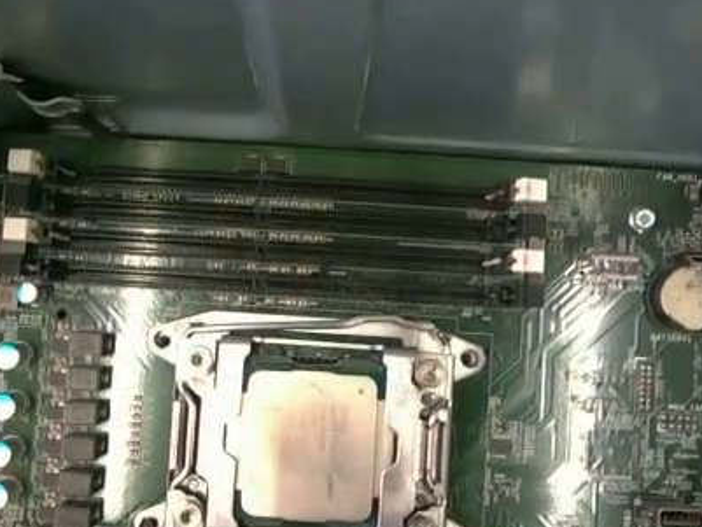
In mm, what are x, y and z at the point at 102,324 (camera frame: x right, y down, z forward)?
(-76, 19, 209)

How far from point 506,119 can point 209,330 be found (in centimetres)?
10.4

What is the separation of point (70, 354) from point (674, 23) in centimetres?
17.8

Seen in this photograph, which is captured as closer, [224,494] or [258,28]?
[258,28]

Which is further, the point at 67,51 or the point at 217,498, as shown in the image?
the point at 217,498

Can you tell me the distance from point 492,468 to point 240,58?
13.8 centimetres

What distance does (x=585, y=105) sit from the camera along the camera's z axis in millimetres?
178

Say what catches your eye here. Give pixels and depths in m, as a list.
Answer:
- coin battery [688, 293]: 0.213 m
- cpu cover [189, 431]: 0.202 m

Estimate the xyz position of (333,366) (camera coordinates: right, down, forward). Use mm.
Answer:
(-5, 31, 207)

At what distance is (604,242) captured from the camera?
219mm

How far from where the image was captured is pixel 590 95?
0.561ft

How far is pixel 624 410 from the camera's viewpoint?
8.41 inches

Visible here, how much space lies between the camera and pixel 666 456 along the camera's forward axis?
0.698 ft

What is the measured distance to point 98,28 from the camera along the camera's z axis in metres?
0.152

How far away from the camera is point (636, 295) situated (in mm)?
218

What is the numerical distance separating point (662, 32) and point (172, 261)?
0.143 meters

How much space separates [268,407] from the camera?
0.201 meters
